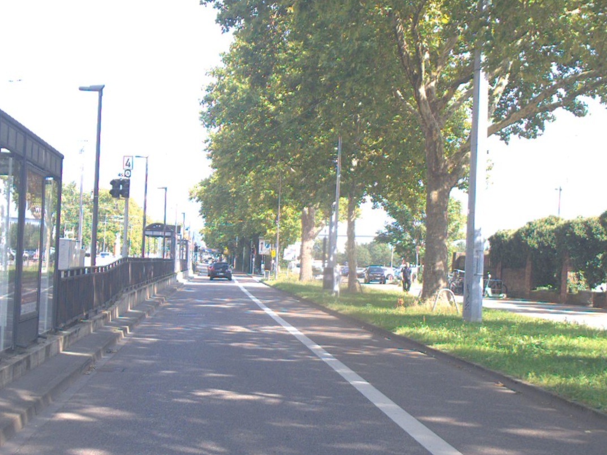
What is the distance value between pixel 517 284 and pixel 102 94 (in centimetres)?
3315

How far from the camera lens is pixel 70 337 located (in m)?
13.9

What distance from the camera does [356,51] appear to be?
83.5 ft

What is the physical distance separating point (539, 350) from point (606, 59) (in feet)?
49.1

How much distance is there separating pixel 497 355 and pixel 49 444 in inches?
311

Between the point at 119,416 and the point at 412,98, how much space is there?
26.2 meters

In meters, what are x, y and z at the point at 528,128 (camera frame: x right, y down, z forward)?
(9.24, -3.89, 38.52)

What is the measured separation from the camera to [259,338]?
684 inches

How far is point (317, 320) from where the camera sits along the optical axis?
2286 cm

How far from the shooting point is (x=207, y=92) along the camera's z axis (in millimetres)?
43777

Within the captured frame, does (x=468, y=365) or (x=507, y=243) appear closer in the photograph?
(x=468, y=365)

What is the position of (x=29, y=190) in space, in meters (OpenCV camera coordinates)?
(-3.37, -0.44, 11.04)

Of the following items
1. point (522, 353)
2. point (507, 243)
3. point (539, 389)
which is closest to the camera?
point (539, 389)

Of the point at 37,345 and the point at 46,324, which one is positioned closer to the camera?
the point at 37,345

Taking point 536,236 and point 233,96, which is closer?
point 233,96

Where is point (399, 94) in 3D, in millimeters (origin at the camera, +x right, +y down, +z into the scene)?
(3239, -4326, 31674)

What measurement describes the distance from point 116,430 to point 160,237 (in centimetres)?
4822

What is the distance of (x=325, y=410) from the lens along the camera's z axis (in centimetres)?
918

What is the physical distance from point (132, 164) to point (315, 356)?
14.6 m

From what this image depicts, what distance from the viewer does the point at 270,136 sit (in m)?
47.7

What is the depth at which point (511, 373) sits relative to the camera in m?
11.9

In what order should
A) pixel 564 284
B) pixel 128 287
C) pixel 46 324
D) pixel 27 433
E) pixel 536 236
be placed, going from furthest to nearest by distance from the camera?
1. pixel 536 236
2. pixel 564 284
3. pixel 128 287
4. pixel 46 324
5. pixel 27 433

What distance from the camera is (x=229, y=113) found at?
41.4 meters
